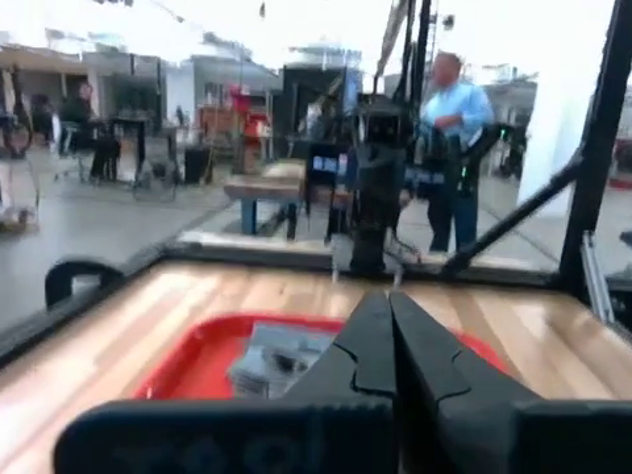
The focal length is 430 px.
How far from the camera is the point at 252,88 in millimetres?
5055

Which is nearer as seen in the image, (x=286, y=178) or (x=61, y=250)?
(x=286, y=178)

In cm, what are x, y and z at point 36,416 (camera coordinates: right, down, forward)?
(-23.7, 15.3, 38.0)

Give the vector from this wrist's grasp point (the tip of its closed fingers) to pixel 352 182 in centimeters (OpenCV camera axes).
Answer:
(2.7, -8.8, 42.5)

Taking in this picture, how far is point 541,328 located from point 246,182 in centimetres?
148.6

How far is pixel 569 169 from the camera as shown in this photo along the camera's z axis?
2.199 feet

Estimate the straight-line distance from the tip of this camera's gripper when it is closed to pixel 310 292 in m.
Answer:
0.57

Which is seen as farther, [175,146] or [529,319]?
[175,146]

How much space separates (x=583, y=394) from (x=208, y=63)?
5.35 metres

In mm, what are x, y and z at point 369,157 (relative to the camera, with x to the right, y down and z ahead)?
(68, -99, 531)

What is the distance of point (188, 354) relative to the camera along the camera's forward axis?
18.45 inches

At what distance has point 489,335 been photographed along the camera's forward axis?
1.829ft

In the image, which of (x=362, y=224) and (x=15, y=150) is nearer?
(x=362, y=224)

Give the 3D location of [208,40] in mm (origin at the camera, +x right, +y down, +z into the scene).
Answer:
(-1200, -2226, 4941)

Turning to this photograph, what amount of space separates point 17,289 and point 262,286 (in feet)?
8.93

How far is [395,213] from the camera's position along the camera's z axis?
73.0 cm

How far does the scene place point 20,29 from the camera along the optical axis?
4798 millimetres

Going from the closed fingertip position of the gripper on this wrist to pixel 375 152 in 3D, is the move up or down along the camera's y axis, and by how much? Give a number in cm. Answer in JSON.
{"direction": "up", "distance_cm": 12.8}

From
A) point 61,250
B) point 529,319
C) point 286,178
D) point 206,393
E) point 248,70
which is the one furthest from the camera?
point 248,70

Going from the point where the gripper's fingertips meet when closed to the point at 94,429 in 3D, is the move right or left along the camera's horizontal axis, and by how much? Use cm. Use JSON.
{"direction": "left", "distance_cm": 3.8}

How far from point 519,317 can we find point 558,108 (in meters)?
4.23

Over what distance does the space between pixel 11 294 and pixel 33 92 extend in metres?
3.45

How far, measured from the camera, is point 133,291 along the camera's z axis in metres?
0.65

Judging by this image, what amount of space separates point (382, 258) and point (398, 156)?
258 millimetres

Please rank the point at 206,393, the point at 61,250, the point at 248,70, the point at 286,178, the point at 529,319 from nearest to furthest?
the point at 206,393 < the point at 529,319 < the point at 286,178 < the point at 61,250 < the point at 248,70

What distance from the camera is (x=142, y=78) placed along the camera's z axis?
17.151ft

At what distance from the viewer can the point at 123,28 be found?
197.09 inches
